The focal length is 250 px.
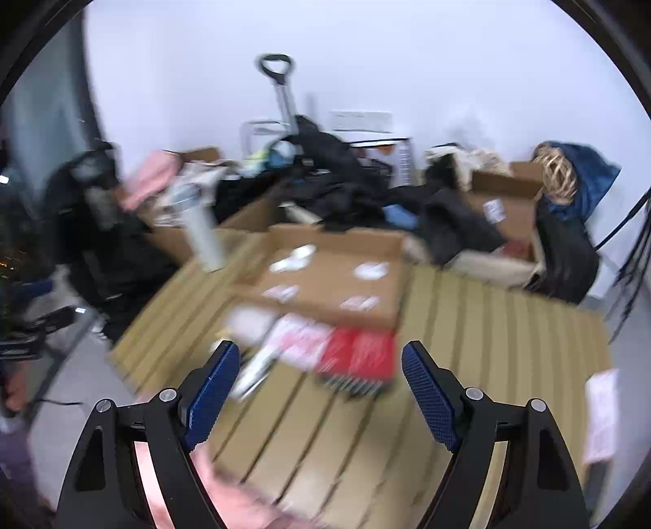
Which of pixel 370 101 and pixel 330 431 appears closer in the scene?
pixel 330 431

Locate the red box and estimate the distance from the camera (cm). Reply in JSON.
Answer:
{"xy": [358, 357], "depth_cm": 34.1}

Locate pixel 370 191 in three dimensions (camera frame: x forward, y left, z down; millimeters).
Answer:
(812, -170, -291)

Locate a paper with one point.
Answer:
[602,419]

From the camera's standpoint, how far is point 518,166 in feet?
1.91

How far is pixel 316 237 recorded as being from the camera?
0.57 m

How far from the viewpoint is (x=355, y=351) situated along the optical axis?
0.35 metres

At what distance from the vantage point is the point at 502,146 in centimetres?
63.9

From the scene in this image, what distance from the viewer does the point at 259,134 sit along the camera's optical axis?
1075 millimetres

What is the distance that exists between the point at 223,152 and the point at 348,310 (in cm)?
128.8

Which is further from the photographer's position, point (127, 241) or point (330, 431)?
point (127, 241)

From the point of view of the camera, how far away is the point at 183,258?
91.2cm

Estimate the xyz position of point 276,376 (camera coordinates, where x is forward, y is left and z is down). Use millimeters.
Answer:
(391, 73, 166)

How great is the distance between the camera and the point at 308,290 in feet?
1.70

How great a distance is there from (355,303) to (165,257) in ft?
2.58

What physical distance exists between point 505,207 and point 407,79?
1.905 ft

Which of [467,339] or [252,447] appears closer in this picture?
[252,447]

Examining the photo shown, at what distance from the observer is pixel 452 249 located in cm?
49.9

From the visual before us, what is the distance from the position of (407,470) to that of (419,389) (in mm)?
279
